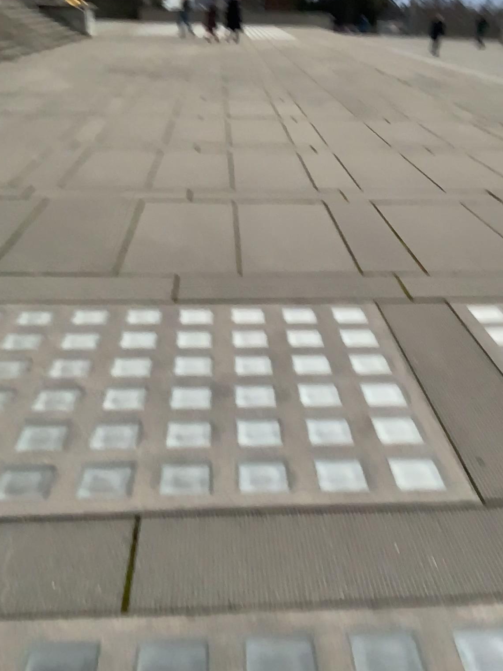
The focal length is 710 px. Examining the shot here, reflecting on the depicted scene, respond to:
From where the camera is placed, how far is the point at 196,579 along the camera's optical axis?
6.59 ft

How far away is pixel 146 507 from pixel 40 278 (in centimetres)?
211

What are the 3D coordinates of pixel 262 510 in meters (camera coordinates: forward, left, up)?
(2.24, -0.03, -0.54)

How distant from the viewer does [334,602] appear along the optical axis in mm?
1946

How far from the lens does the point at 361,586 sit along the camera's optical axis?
1997 mm

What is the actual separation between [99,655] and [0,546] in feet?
1.73

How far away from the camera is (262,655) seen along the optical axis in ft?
5.86

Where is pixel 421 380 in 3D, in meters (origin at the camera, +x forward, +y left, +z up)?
(3.01, -0.72, -0.19)

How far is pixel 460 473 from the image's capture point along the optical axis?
8.01ft

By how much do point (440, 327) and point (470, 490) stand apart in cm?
129

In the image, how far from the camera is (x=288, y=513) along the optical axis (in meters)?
2.24

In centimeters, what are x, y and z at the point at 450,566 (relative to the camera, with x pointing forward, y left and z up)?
(207, -58, -66)

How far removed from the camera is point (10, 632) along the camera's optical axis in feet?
6.01

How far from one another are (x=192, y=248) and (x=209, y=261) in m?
0.26

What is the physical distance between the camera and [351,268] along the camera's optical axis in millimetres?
4246

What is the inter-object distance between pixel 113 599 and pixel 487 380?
1.83m

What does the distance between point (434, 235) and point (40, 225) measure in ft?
8.79

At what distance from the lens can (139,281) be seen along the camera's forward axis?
3.97 meters
